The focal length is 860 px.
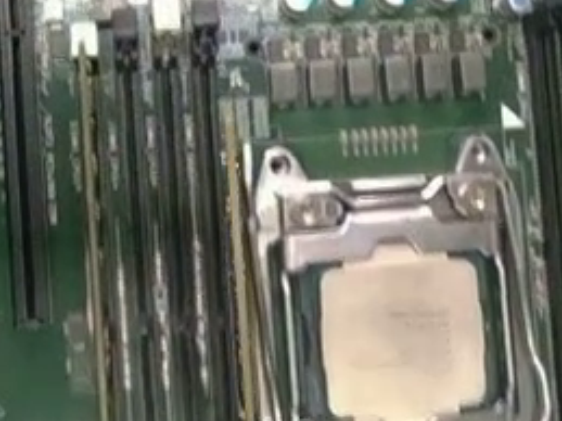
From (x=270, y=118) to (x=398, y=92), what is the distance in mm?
35

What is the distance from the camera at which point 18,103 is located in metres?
0.22

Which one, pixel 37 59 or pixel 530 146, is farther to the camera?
pixel 530 146

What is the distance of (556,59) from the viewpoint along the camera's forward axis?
0.799 feet

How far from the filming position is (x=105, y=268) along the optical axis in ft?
0.74

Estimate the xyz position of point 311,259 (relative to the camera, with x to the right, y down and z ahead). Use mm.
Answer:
(8, 13, 230)

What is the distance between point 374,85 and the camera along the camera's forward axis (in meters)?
0.23

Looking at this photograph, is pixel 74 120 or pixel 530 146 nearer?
pixel 74 120

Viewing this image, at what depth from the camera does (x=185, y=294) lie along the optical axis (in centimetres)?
22.9

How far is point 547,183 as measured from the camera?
0.801ft

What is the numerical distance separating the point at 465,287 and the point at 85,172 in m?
0.10

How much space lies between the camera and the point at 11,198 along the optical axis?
22.0 cm

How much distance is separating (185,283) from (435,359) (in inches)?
2.71

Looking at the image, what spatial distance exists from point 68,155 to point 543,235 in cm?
13.2

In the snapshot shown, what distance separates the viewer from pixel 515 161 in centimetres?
24.5

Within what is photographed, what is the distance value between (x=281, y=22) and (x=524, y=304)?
10.1cm

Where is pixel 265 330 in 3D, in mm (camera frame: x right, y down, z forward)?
(-4, 31, 232)

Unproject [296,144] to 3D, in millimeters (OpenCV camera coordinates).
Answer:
(4, -18, 234)

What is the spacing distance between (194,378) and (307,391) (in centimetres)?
3.0

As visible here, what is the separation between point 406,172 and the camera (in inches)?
9.35
